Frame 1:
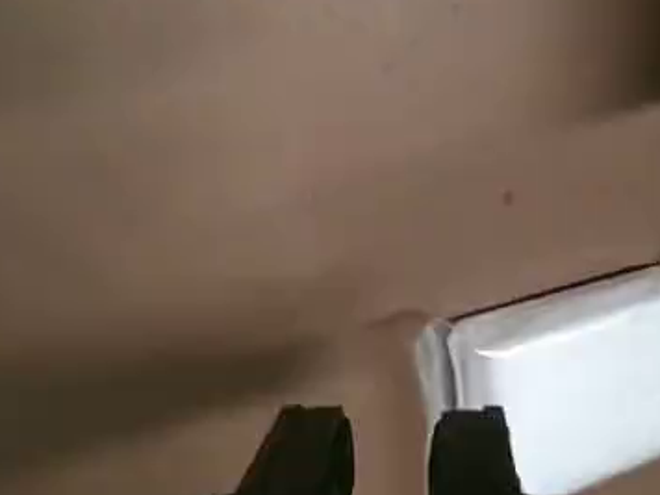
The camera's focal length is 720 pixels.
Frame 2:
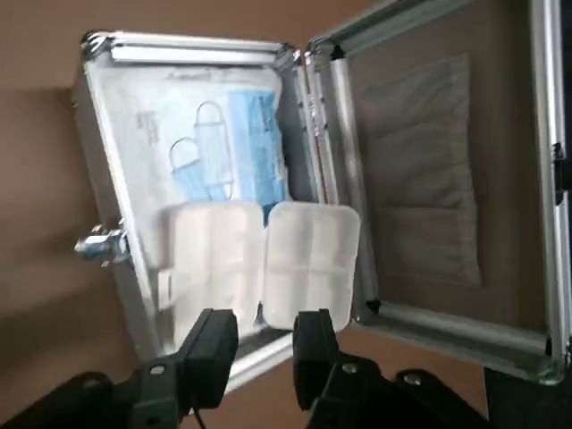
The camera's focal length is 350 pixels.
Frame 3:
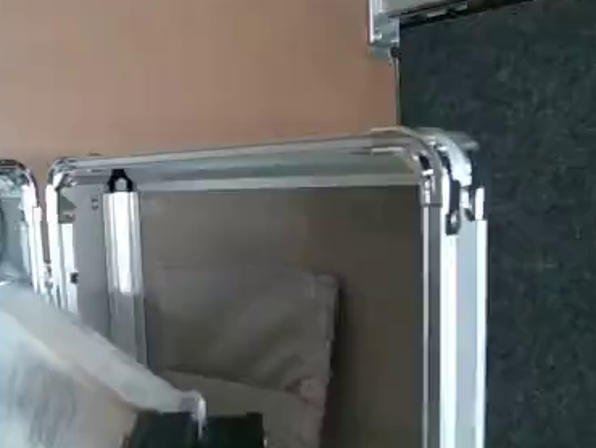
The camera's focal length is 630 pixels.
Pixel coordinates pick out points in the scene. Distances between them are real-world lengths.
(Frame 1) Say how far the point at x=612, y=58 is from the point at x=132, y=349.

Around 17.4 centimetres.

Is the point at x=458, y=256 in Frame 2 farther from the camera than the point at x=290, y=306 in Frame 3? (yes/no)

Yes.

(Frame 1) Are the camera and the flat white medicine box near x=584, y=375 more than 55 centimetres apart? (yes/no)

No.

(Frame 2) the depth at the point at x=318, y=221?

Around 27.8 centimetres.

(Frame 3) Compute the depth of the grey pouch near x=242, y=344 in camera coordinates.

Around 22.3 centimetres.

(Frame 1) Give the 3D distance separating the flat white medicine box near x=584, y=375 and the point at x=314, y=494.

Around 15.6 centimetres.

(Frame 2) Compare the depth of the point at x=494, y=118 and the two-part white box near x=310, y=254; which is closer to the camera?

The point at x=494, y=118.

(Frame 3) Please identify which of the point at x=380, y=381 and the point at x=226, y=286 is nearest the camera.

The point at x=380, y=381.

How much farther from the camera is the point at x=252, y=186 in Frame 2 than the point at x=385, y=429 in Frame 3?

9.4 centimetres.

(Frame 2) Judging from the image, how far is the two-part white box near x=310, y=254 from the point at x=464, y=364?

Around 58.8 centimetres.

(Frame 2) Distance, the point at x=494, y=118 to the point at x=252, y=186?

Around 17.5 centimetres.

